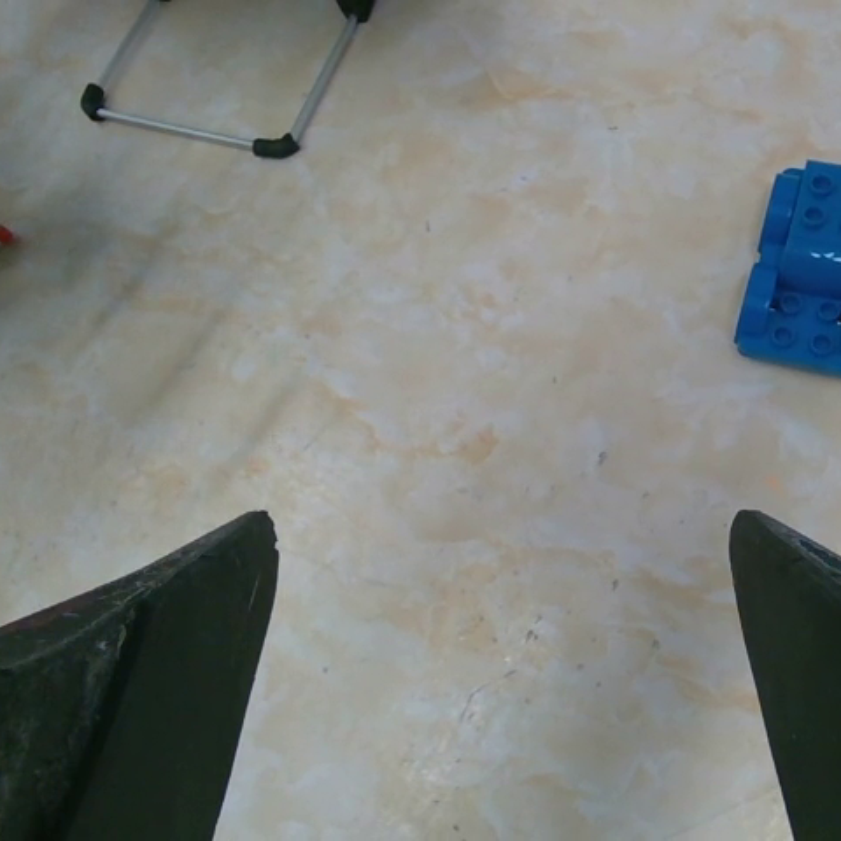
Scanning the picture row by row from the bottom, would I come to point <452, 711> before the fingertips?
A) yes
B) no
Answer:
A
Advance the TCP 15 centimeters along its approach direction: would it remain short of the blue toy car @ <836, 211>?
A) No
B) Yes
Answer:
B
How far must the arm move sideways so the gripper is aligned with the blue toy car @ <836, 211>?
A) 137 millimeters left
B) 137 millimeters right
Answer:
B
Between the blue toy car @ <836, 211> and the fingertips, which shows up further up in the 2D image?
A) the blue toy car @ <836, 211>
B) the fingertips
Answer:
A
